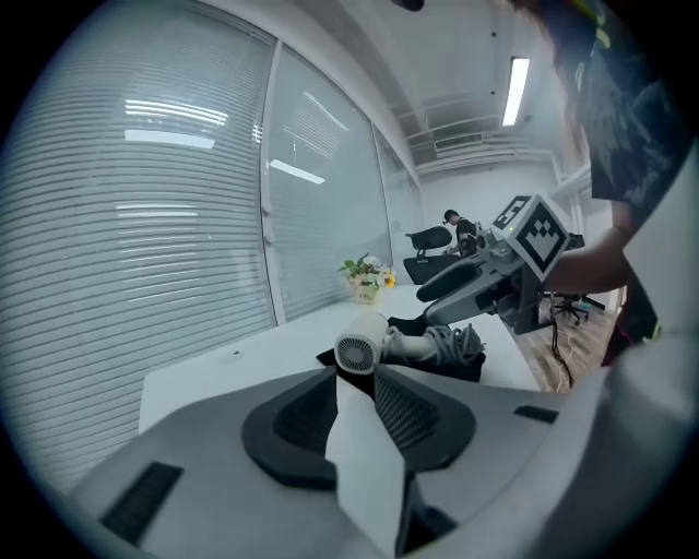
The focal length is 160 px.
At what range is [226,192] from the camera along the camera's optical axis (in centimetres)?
37.5

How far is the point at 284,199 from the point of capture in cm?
54.3

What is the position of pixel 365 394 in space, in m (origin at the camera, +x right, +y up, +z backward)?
(0.019, -0.153, -0.196)

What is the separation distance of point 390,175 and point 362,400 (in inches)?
76.80

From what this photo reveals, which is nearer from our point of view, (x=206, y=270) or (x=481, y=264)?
(x=481, y=264)

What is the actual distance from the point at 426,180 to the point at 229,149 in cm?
363.0

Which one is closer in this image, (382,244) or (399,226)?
(382,244)

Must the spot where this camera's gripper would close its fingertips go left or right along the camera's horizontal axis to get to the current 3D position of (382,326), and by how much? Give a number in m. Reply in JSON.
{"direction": "right", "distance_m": 0.044}

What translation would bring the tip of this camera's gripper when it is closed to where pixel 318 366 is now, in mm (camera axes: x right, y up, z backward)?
(-68, -100, -166)

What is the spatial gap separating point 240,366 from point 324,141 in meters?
1.044

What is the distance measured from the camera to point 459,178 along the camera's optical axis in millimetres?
2589

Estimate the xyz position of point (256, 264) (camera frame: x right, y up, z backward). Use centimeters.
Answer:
(-29.2, 5.3, -46.1)

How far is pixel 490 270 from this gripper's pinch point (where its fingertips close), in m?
0.172

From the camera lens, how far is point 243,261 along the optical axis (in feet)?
1.403

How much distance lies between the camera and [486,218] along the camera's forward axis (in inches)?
98.04

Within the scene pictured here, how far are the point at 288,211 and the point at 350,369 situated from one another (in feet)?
1.850

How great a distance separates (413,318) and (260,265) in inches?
19.53

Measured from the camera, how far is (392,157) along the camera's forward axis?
1739mm

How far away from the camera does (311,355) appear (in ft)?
1.030

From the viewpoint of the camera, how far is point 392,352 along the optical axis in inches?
8.84

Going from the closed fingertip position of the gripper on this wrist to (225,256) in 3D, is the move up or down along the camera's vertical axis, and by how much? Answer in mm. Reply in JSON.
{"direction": "up", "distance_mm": 125}

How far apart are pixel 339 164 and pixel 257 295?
83.5 centimetres

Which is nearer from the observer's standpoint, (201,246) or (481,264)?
(481,264)

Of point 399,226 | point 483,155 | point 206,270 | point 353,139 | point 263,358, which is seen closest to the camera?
point 263,358

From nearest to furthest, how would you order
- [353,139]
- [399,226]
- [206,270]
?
1. [206,270]
2. [353,139]
3. [399,226]

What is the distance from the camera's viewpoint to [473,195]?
2.530m

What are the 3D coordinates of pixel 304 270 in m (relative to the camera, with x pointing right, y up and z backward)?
(-0.182, 0.045, -0.619)
